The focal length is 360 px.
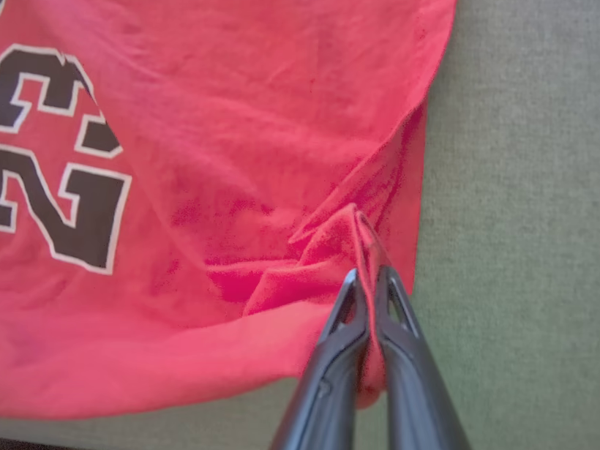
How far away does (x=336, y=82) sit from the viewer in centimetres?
13.4

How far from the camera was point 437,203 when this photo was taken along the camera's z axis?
0.446 ft

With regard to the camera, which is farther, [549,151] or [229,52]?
[229,52]

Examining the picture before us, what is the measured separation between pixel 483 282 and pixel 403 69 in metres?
0.088

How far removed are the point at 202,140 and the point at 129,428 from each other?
141mm

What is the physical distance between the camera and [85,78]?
0.156 meters

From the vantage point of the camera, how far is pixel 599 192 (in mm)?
120

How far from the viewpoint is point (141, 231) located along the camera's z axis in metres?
0.156

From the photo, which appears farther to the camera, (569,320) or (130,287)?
(130,287)

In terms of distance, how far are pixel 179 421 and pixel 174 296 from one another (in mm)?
67

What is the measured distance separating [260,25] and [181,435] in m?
0.182

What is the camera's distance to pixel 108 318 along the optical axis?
6.30 inches

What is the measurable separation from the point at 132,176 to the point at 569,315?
17.9 cm

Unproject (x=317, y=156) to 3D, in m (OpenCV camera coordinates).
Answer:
(0.007, -0.025, 0.134)

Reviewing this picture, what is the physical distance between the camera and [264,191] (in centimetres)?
14.1

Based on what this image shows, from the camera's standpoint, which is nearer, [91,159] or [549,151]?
[549,151]

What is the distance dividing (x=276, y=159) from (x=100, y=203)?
7.5 centimetres

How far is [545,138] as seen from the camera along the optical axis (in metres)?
0.126

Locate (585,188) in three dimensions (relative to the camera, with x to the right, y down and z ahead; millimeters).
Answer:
(108, -14, 122)

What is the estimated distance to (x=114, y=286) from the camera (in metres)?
0.161

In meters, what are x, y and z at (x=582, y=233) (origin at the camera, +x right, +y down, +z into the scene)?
(0.107, 0.003, 0.122)
